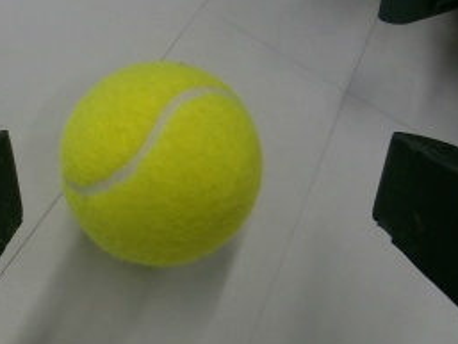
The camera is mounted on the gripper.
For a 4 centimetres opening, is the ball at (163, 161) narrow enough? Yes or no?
No
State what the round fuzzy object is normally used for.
playing tennis
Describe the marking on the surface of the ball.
a curved whitish line
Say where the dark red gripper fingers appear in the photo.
They're dark green or black, at the edges.
